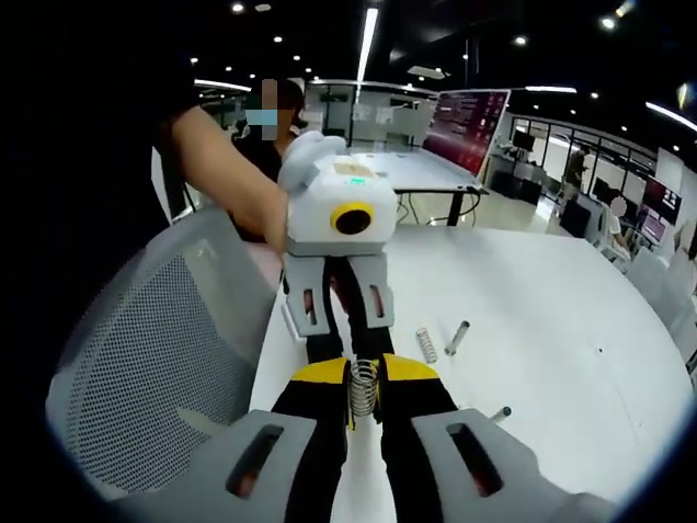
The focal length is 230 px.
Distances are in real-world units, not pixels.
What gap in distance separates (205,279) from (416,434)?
0.269 meters

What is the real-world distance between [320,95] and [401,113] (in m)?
2.071

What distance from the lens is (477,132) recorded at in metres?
0.418

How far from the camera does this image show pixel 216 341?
22.8 centimetres

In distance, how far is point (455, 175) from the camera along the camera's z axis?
1.603ft

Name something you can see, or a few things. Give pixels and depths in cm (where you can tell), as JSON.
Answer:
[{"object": "spring", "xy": [364, 388], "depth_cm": 11.5}, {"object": "mesh chair", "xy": [162, 349]}]

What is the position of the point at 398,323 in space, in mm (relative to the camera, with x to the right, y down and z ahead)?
(71, 90, 322)

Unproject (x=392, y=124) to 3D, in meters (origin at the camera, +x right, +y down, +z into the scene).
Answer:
(1.051, -3.310, 4.862)

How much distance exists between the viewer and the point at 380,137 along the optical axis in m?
5.071

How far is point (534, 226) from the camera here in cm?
289.1

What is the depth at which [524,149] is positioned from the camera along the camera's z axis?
11.111 feet

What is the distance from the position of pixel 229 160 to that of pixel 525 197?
549.4 centimetres

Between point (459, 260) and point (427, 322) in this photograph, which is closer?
point (427, 322)

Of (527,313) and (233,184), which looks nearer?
(233,184)

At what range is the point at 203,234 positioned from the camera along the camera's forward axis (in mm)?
249

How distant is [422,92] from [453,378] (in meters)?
6.192

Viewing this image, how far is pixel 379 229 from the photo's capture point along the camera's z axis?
15.4 centimetres

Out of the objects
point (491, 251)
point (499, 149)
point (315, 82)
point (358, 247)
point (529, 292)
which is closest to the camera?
point (358, 247)
